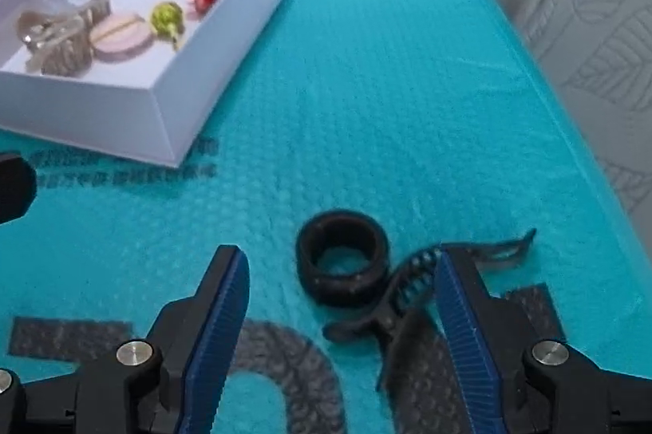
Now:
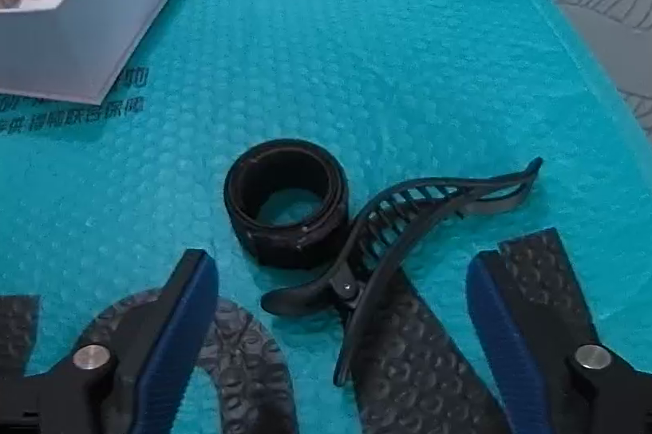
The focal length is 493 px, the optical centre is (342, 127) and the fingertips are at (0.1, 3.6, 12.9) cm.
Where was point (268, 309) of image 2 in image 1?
[326, 337]
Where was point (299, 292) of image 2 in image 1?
[351, 324]
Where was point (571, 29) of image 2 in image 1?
[569, 121]
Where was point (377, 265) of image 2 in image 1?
[408, 306]
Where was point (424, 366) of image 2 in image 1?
[442, 381]
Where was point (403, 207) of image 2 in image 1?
[429, 264]
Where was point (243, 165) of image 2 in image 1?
[310, 229]
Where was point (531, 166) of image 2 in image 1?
[527, 234]
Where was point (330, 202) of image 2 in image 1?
[377, 259]
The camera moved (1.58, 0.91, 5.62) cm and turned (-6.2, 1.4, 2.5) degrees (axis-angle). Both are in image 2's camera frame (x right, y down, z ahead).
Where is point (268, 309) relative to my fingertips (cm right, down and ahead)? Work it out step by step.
Match in image 1: (326, 337)
Lens distortion: too large to triangulate
Estimated depth ≈ 14.8 cm
Right of the camera ≈ -2.3 cm
Down from the camera ≈ 5.8 cm
Offset = (right, down, depth) - fingertips = (-2.3, 5.8, 14.8) - (0.1, 3.6, 12.9) = (-2.4, 2.2, 1.9) cm
Would closing now pinch that exact spot? no
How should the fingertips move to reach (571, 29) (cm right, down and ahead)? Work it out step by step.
Match in image 1: (569, 121)
Lens distortion: too large to triangulate
Estimated depth ≈ 24.0 cm
Right of the camera ≈ 12.3 cm
Down from the camera ≈ -5.3 cm
Offset = (right, down, depth) - fingertips = (12.3, -5.3, 24.0) - (0.1, 3.6, 12.9) = (12.2, -8.9, 11.1) cm
Would closing now pinch that exact spot? no
